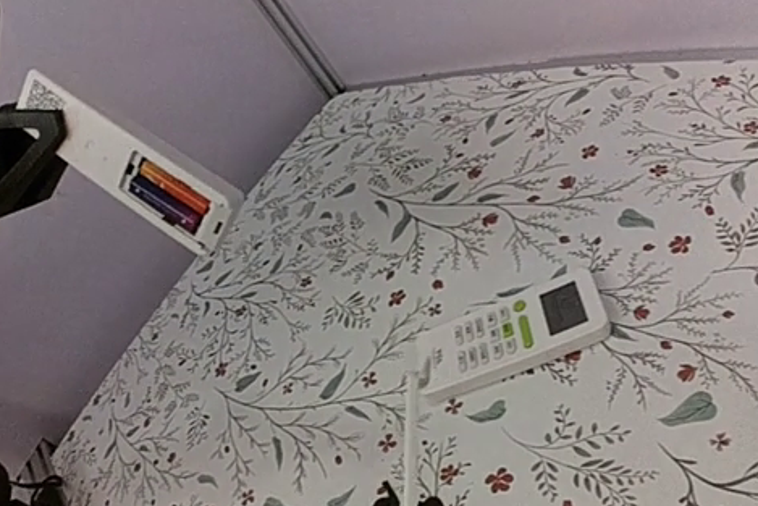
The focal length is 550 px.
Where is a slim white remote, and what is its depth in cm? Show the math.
Pixel: (555, 319)
Opposite edges: (426, 370), (600, 300)
Size in the image = √((600 − 426)² + (370 − 300)²) = 188 px
Actual size ≈ 12.9 cm
Depth = focal length × actual size ÷ size in the image = 550 × 12.9 ÷ 188 = 37.7 cm
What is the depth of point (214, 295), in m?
0.645
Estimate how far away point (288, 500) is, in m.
0.376
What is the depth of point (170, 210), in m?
0.259
